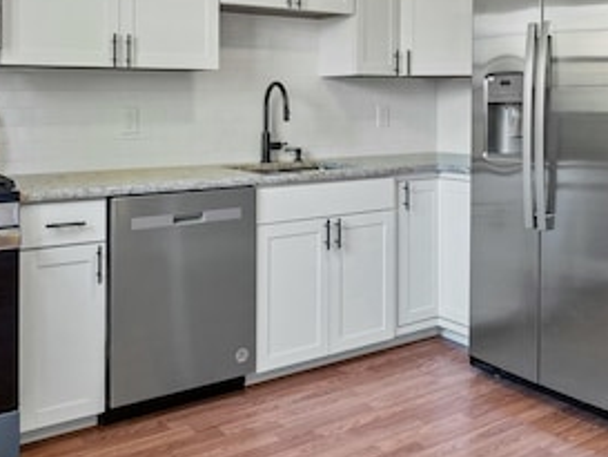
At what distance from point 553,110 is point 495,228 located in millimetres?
616

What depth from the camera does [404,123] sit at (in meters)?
4.32

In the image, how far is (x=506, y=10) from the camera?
312 centimetres

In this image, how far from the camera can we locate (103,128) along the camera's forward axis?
3.30 m

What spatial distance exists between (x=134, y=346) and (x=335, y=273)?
39.8 inches

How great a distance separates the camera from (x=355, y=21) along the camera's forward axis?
3.70m

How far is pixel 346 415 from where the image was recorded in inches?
120

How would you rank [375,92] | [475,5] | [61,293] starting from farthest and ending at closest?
[375,92], [475,5], [61,293]

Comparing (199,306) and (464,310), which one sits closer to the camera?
(199,306)

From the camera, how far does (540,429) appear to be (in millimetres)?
2936

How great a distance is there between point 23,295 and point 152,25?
123 cm

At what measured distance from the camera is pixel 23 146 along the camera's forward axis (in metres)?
3.09

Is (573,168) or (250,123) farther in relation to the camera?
(250,123)

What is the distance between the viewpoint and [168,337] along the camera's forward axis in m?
3.00

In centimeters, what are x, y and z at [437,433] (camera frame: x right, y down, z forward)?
(52, 78, 289)

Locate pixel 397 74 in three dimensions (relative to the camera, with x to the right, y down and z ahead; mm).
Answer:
(509, -839, 3879)

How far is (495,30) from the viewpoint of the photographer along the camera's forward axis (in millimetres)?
3182

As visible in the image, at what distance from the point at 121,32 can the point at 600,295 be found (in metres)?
2.22

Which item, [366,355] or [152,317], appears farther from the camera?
[366,355]

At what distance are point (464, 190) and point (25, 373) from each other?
2179 millimetres

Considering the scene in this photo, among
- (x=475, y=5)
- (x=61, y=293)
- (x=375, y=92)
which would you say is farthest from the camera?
(x=375, y=92)

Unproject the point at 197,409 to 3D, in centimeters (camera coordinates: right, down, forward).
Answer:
(-44, 74, 311)

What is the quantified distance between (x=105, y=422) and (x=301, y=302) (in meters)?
0.97
